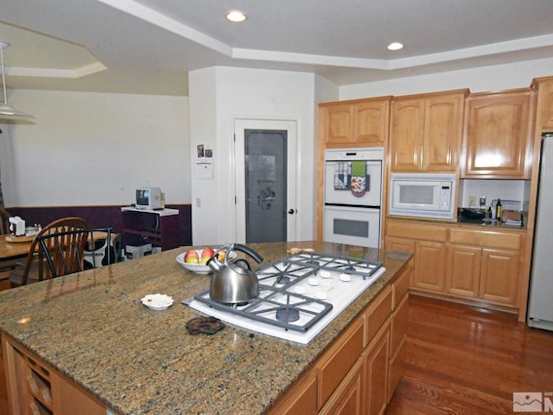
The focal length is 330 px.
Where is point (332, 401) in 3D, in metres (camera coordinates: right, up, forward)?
(0.19, -0.66, 1.10)

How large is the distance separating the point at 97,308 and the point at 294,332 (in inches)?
30.9

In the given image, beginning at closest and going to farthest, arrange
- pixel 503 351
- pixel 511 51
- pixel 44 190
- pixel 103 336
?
pixel 103 336, pixel 503 351, pixel 511 51, pixel 44 190

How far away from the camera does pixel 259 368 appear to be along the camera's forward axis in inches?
34.5

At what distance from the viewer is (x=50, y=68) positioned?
4112mm

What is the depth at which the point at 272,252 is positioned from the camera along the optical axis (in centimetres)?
210

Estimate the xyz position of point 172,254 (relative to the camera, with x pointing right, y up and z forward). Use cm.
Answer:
(-66, -30, 209)

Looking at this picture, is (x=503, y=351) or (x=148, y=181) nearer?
(x=503, y=351)

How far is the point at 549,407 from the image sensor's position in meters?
1.94

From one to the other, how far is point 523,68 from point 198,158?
365 centimetres

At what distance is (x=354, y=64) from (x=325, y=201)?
1.57 metres

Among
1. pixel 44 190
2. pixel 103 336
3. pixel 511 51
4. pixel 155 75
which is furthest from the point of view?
pixel 44 190

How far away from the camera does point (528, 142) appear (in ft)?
10.0

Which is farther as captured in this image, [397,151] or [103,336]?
[397,151]

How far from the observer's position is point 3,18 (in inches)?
98.8

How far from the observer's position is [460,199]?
3.78 m

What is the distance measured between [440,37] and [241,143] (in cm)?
221

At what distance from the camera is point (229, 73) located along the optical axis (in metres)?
3.59

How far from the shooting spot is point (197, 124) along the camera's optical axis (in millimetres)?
3775

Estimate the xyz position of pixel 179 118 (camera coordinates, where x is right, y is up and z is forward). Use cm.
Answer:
(-154, 142, 520)

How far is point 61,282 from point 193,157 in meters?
2.46

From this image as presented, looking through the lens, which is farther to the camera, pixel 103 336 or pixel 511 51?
pixel 511 51

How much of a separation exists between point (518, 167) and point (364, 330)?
2.82 meters
